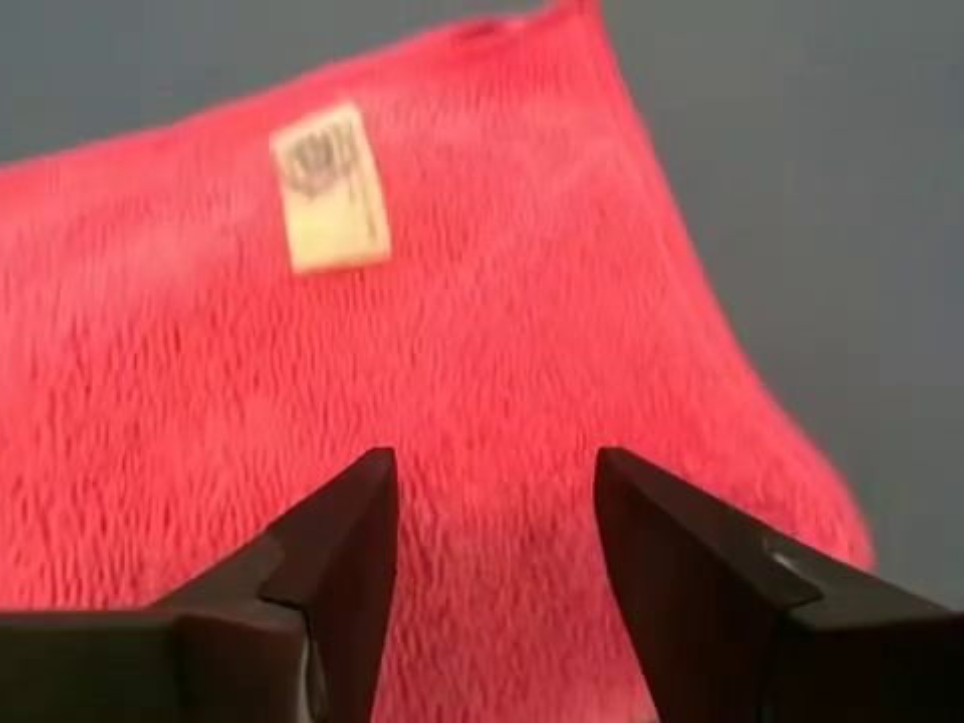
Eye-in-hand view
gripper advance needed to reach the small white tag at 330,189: 2.1 inches
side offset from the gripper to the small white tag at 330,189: left: 1.3 inches
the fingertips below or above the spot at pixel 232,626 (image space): above
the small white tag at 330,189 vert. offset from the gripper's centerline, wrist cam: up: 1.7 inches
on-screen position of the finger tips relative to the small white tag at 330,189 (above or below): below
